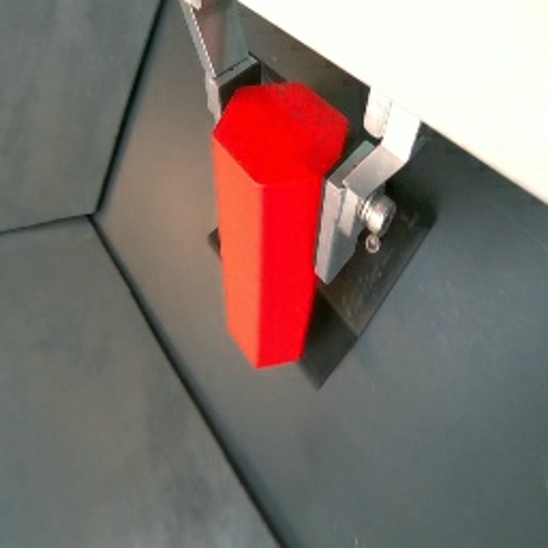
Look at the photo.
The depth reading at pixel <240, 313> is 16.4 centimeters.
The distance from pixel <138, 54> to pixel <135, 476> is 30.0 centimeters.
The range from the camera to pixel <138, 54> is 32.8 centimeters.
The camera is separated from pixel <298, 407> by 26.9 centimeters.
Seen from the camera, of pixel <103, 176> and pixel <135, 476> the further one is pixel <103, 176>.
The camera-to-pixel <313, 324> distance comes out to 23.5 centimeters.
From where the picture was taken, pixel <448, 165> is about 20.3 centimeters away.
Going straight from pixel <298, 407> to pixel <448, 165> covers 17.0 centimeters.
